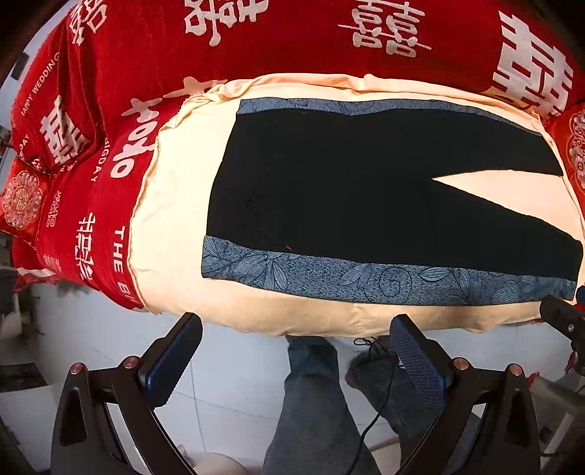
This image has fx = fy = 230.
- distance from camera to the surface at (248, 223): 34 cm
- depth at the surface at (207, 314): 38 cm
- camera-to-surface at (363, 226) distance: 32 cm
